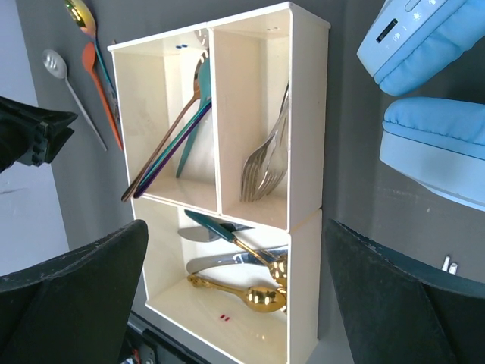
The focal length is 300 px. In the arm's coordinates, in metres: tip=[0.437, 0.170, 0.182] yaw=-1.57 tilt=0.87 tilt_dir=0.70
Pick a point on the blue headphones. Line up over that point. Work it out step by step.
Blue headphones: at (433, 138)
Where the gripper would land: (342, 173)
Error right in the picture ≈ 0.074 m
Error up in the picture ≈ 0.043 m
Picture right, in the arm's axes = (cos(yaw), sin(yaw)) = (cos(-1.57), sin(-1.57)) = (0.001, -1.000)
Picture up, in the arm's axes = (-sin(yaw), cos(yaw)) = (1.000, 0.001)
Move = error right × picture right + error up × picture up = 0.074 × (0.001, -1.000) + 0.043 × (1.000, 0.001) = (0.043, -0.074) m
New position = tip + move = (0.437, 0.170) + (0.043, -0.074) = (0.480, 0.096) m
Length of the move = √(0.043² + (-0.074)²) = 0.086 m
Lined up already (within 0.02 m)? 0.086 ≥ 0.02, so no
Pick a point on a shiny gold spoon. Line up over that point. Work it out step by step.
Shiny gold spoon: at (263, 299)
Where the gripper would land: (342, 173)
Error right in the picture ≈ -0.077 m
Error up in the picture ≈ -0.163 m
Picture right, in the arm's axes = (cos(yaw), sin(yaw)) = (cos(-1.57), sin(-1.57)) = (0.001, -1.000)
Picture up, in the arm's axes = (-sin(yaw), cos(yaw)) = (1.000, 0.001)
Move = error right × picture right + error up × picture up = -0.077 × (0.001, -1.000) + (-0.163) × (1.000, 0.001) = (-0.163, 0.077) m
New position = tip + move = (0.437, 0.170) + (-0.163, 0.077) = (0.274, 0.247) m
Length of the move = √((-0.163)² + 0.077²) = 0.180 m
Lined up already (within 0.02 m)? 0.180 ≥ 0.02, so no
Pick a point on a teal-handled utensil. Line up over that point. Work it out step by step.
Teal-handled utensil: at (204, 80)
Where the gripper would land: (342, 173)
Error right in the picture ≈ -0.146 m
Error up in the picture ≈ 0.087 m
Picture right, in the arm's axes = (cos(yaw), sin(yaw)) = (cos(-1.57), sin(-1.57)) = (0.001, -1.000)
Picture up, in the arm's axes = (-sin(yaw), cos(yaw)) = (1.000, 0.001)
Move = error right × picture right + error up × picture up = -0.146 × (0.001, -1.000) + 0.087 × (1.000, 0.001) = (0.087, 0.146) m
New position = tip + move = (0.437, 0.170) + (0.087, 0.146) = (0.524, 0.316) m
Length of the move = √(0.087² + 0.146²) = 0.170 m
Lined up already (within 0.02 m)? 0.170 ≥ 0.02, so no
